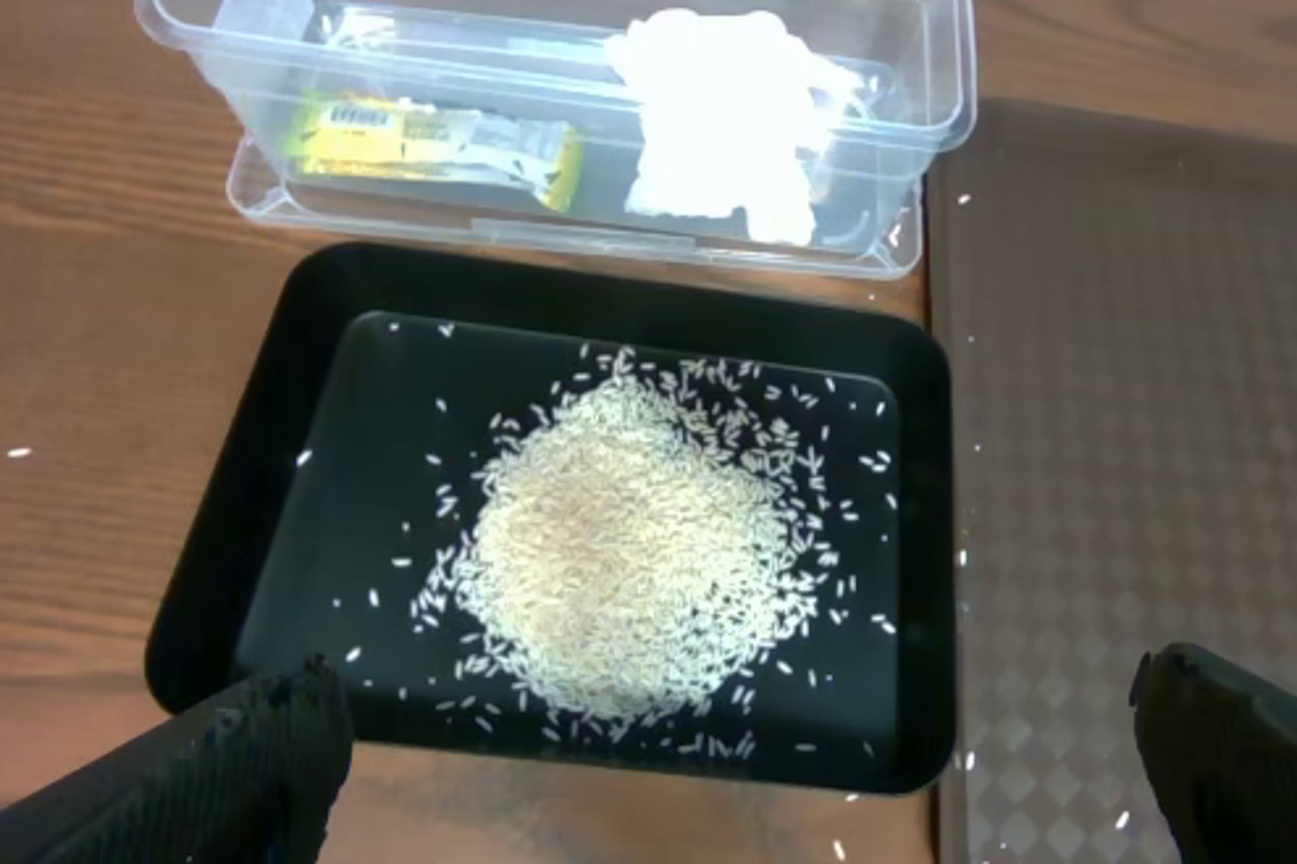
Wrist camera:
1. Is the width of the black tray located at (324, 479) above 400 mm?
no
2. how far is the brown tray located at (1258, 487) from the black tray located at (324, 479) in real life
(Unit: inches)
I'd say 16.1 in.
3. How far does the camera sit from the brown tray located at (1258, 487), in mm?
Roughly 390 mm.
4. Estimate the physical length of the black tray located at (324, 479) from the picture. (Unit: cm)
I'd guess 27.4 cm.
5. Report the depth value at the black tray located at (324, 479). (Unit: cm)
Roughly 34.2 cm.
